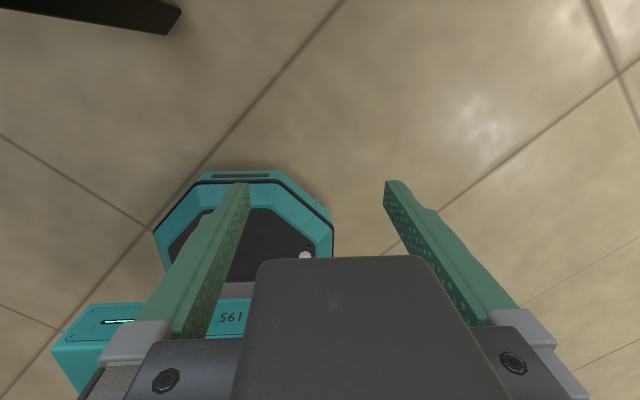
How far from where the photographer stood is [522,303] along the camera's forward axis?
1066 mm

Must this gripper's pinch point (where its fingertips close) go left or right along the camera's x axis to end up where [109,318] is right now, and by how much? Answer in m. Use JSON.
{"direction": "left", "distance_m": 0.305}

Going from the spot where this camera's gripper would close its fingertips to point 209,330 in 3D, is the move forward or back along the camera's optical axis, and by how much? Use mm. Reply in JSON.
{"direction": "forward", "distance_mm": 217}

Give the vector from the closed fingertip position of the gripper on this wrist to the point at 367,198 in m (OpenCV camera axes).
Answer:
(0.143, -0.001, 0.656)

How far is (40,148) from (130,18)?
1.651ft

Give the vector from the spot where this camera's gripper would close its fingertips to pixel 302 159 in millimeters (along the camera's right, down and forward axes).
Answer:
(-46, -107, 591)

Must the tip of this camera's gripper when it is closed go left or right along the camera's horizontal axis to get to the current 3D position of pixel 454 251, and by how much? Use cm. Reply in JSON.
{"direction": "right", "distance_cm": 5.2}

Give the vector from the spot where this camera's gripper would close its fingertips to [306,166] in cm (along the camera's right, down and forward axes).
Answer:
(-3.6, -8.9, 60.1)

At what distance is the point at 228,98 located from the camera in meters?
0.679

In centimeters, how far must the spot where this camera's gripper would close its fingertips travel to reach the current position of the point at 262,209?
49.2

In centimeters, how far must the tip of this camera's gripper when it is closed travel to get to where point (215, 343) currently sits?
11.7

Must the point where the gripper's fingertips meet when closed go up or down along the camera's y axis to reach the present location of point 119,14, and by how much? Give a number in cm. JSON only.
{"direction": "up", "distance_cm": 28.4}

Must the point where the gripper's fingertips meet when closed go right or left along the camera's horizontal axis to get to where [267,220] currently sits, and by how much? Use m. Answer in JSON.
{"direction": "left", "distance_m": 0.123}

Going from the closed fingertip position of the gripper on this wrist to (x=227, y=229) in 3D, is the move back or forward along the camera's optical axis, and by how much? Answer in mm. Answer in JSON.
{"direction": "back", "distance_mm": 50}

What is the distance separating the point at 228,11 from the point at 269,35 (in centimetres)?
9.5

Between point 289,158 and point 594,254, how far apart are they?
1.110 metres

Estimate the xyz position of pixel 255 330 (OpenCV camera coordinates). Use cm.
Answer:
(-0.9, 1.7, 3.7)

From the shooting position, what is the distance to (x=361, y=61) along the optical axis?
0.658 m

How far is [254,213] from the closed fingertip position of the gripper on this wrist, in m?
0.502

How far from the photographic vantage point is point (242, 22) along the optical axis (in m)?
0.610
